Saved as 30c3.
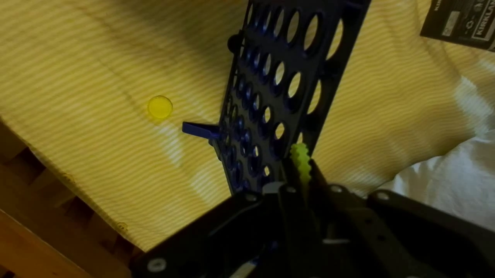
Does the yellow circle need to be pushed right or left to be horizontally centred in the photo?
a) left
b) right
b) right

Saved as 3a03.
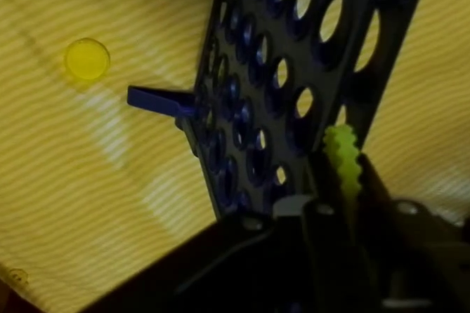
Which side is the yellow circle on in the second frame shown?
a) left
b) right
a) left

